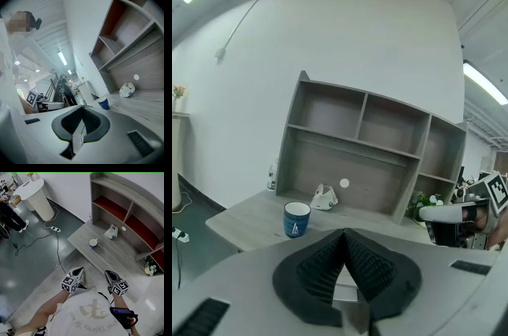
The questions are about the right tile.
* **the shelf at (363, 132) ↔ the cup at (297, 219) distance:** 51.1 cm
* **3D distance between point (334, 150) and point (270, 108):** 48.9 cm
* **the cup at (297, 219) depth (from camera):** 32.4 cm
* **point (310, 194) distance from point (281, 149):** 30.0 cm
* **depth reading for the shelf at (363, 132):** 62.6 cm
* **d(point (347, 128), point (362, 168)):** 23.5 cm
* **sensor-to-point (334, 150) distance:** 65.3 cm
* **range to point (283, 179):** 60.8 cm
